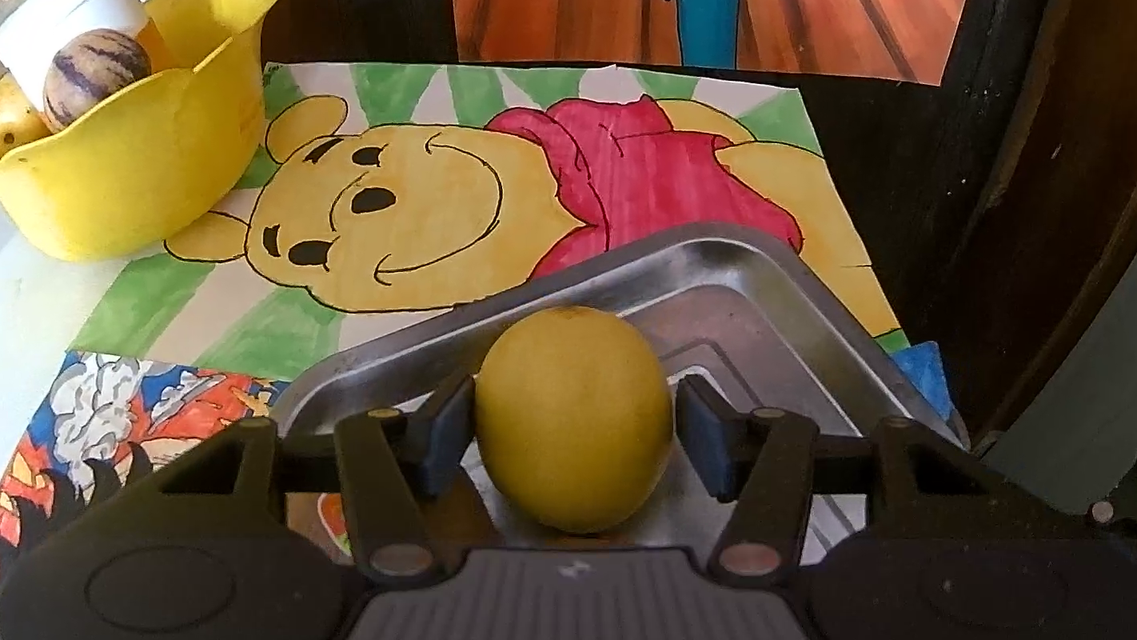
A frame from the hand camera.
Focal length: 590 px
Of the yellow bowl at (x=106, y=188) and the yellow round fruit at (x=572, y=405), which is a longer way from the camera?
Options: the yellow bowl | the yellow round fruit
the yellow bowl
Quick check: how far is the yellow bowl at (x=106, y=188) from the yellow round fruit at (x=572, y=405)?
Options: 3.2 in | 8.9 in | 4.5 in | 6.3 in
8.9 in
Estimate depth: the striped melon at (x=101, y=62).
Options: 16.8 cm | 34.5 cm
16.8 cm
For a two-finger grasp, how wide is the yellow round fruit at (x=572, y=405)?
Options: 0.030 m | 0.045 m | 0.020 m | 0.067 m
0.045 m
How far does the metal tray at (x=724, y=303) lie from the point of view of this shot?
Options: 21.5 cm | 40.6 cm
21.5 cm
